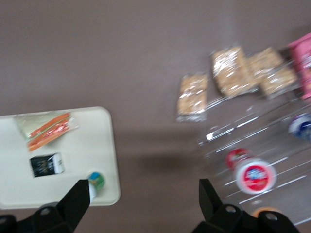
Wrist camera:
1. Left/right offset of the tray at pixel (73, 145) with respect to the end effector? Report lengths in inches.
8.6 in left, approximately.
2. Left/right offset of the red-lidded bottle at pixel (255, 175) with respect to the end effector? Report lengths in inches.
6.4 in right, approximately.
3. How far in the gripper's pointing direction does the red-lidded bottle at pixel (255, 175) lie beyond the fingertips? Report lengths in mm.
Close to 133 mm.
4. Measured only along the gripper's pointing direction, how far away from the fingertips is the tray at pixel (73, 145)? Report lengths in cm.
Close to 34.2 cm.
